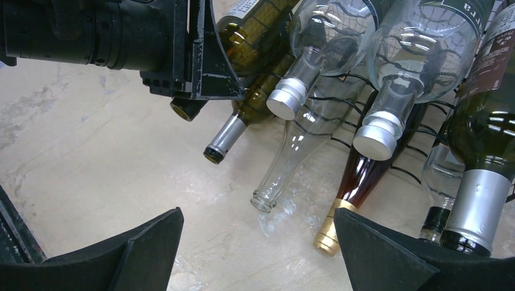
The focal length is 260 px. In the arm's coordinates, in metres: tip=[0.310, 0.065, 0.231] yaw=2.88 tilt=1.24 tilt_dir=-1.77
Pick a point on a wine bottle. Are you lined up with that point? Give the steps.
Wine bottle: at (365, 171)
Spot straight below the gripper: (286, 258)
Offset right in the picture ≈ 0.105 m
Offset up in the picture ≈ 0.089 m
Picture right, in the arm's axes = (cos(yaw), sin(yaw)) = (cos(2.88), sin(2.88)) = (-0.966, 0.259)
Picture up, in the arm's axes = (-sin(yaw), cos(yaw)) = (-0.259, -0.966)
Move = offset right · picture right + offset up · picture up = 0.105 · (-0.966, 0.259) + 0.089 · (-0.259, -0.966) = (-0.124, -0.059) m
Goal = tip + move = (0.310, 0.065) + (-0.124, -0.059) = (0.186, 0.006) m
Distance to move = √((-0.124)² + (-0.059)²) = 0.137 m
Lined up (within 0.02 m)? 0.137 ≥ 0.02, so no
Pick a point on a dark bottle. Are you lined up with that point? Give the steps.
Dark bottle: at (251, 112)
Spot straight below the gripper: (286, 258)
Offset right in the picture ≈ -0.036 m
Offset up in the picture ≈ 0.190 m
Picture right, in the arm's axes = (cos(yaw), sin(yaw)) = (cos(2.88), sin(2.88)) = (-0.966, 0.259)
Picture up, in the arm's axes = (-sin(yaw), cos(yaw)) = (-0.259, -0.966)
Move = offset right · picture right + offset up · picture up = -0.036 · (-0.966, 0.259) + 0.190 · (-0.259, -0.966) = (-0.014, -0.193) m
Goal = tip + move = (0.310, 0.065) + (-0.014, -0.193) = (0.296, -0.128) m
Distance to move = √((-0.014)² + (-0.193)²) = 0.194 m
Lined up (within 0.02 m)? 0.194 ≥ 0.02, so no
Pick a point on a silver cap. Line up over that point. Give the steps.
Silver cap: at (286, 99)
Spot straight below the gripper: (286, 258)
Offset right in the picture ≈ 0.019 m
Offset up in the picture ≈ 0.122 m
Picture right, in the arm's axes = (cos(yaw), sin(yaw)) = (cos(2.88), sin(2.88)) = (-0.966, 0.259)
Picture up, in the arm's axes = (-sin(yaw), cos(yaw)) = (-0.259, -0.966)
Move = offset right · picture right + offset up · picture up = 0.019 · (-0.966, 0.259) + 0.122 · (-0.259, -0.966) = (-0.050, -0.113) m
Goal = tip + move = (0.310, 0.065) + (-0.050, -0.113) = (0.260, -0.048) m
Distance to move = √((-0.050)² + (-0.113)²) = 0.124 m
Lined up to begin with (within 0.02 m)? 0.124 ≥ 0.02, so no
